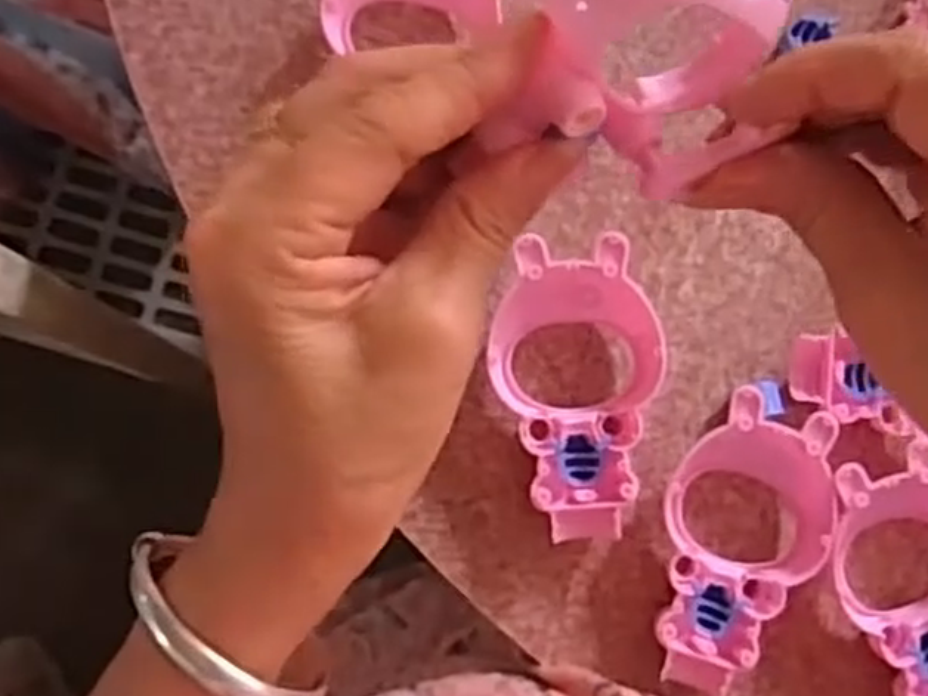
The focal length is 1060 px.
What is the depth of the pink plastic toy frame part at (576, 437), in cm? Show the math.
Endpoints: (606, 233), (606, 538)
Physical size ~ 10.7 cm
Size in pixels = 538 - 233 = 305 px
Depth = focal length * physical size / size in pixels = 1060 * 10.7 / 305 = 37.2 cm
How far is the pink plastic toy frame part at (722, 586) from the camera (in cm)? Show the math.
Endpoints: (738, 388), (722, 691)
Physical size ~ 10.8 cm
Size in pixels = sqrt((738 - 722)**2 + (691 - 388)**2) = 303 px
Depth = focal length * physical size / size in pixels = 1060 * 10.8 / 303 = 37.8 cm
